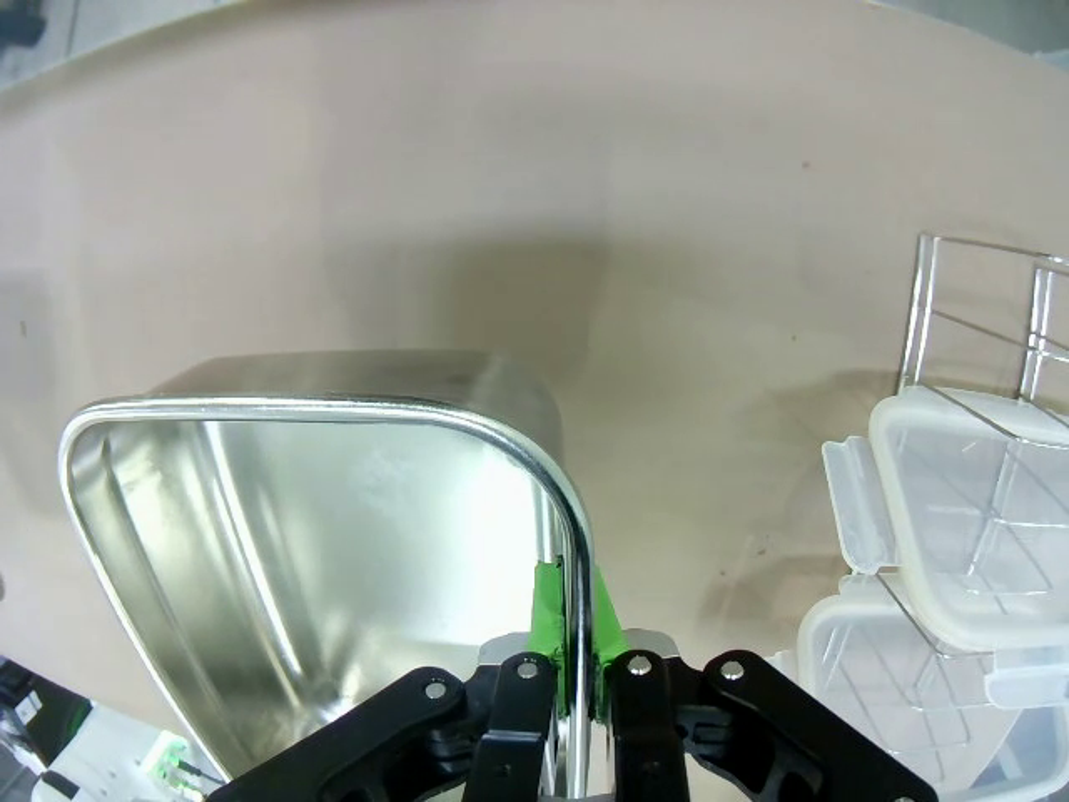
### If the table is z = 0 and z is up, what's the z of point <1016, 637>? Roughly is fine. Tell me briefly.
Its height is 15 cm.

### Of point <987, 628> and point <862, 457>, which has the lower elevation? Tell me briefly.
It's point <862, 457>.

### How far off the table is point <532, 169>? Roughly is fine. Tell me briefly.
It's 0 cm up.

